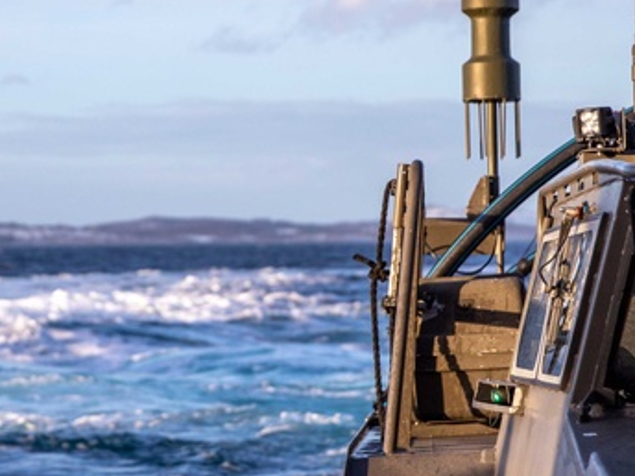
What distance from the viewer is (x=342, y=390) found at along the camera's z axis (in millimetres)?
29427

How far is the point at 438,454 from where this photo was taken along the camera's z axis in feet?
23.7

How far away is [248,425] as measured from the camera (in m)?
24.9

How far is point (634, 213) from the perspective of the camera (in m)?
5.70

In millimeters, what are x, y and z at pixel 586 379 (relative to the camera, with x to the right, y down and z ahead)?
(700, 369, 5661)

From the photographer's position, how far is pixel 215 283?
70.7 meters

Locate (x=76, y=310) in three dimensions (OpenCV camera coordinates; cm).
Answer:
(-567, 172, 5063)

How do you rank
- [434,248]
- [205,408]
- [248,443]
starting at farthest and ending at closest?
[205,408], [248,443], [434,248]

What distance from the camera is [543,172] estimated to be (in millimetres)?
8958

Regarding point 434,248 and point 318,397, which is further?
point 318,397

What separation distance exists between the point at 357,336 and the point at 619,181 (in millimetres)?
36724

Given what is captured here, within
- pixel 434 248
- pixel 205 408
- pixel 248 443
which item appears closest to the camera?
pixel 434 248

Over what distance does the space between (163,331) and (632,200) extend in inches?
1541

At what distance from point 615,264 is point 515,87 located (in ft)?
14.2

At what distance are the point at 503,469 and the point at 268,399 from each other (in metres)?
21.9

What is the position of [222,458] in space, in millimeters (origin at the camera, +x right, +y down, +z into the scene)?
(-939, 2176, 21261)

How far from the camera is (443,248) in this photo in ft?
31.7

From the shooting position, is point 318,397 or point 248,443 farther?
point 318,397

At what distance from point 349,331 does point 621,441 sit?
38586mm

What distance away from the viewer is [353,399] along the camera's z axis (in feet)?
90.3

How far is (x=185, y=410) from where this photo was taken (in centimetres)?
2714

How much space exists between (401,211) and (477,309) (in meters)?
0.50
